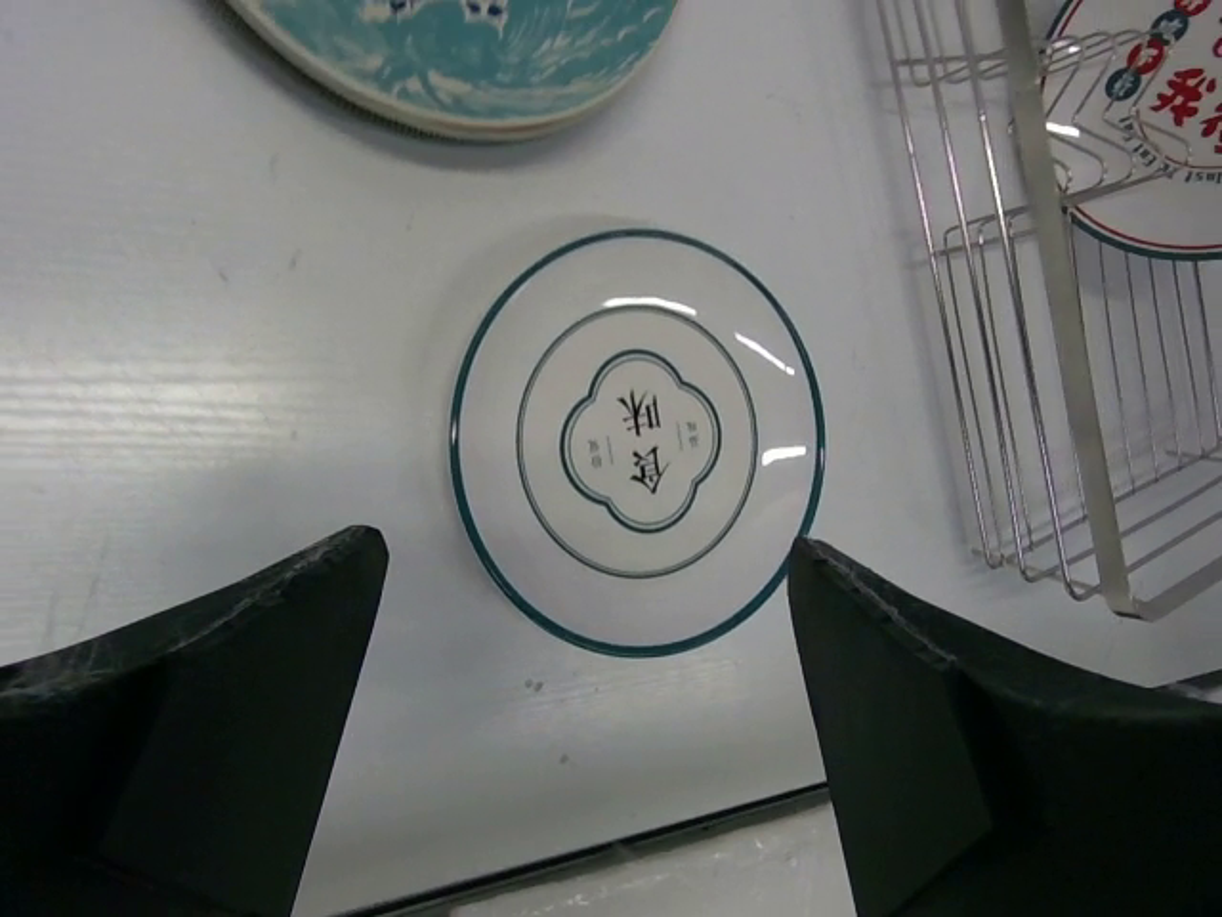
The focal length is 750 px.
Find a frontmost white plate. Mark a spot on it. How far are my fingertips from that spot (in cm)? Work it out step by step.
Where the fingertips would meet: at (580, 549), depth ≈ 14.9 cm
Frontmost white plate: at (638, 428), depth ≈ 36.8 cm
Ahead = object depth − fingertip depth = 36.8 − 14.9 = 21.9 cm
Right of the fingertips ≈ 2.0 cm
Down from the fingertips ≈ -3.5 cm
Distance = √(ahead² + right² + down²) = √(21.9² + 2.0² + (-3.5)²) = 22.3 cm
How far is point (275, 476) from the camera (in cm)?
29.7
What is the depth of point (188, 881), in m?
0.085
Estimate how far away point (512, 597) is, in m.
0.337
